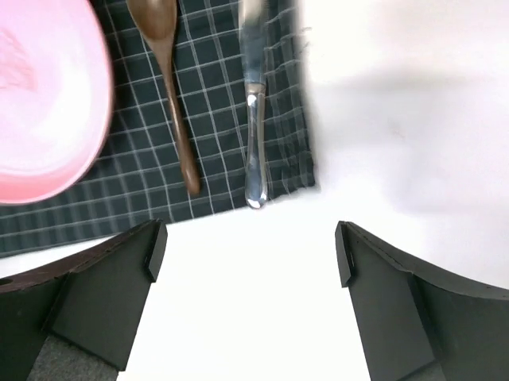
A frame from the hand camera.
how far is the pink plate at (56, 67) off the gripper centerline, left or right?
5.9in to the left
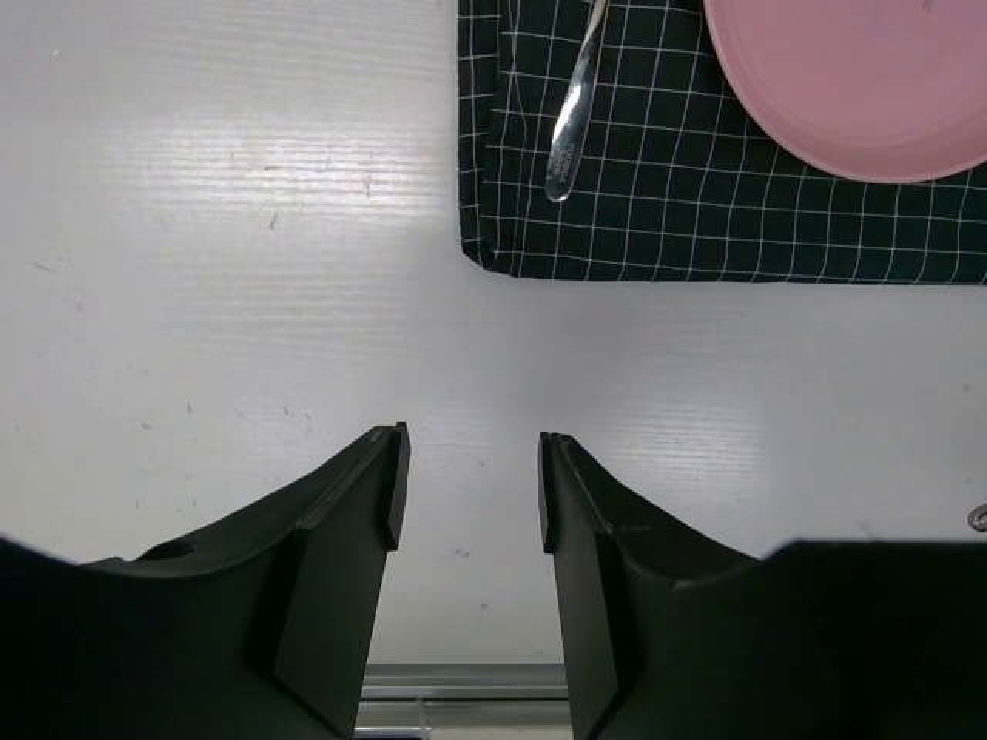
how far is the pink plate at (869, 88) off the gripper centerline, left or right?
7.2in to the right
